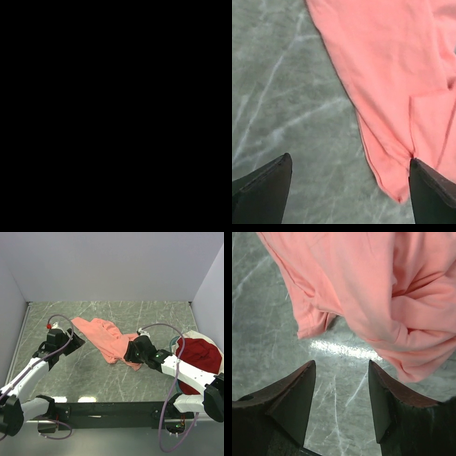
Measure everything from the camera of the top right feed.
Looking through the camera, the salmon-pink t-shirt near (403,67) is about 0.311 m away.
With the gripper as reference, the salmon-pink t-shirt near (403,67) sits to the right.
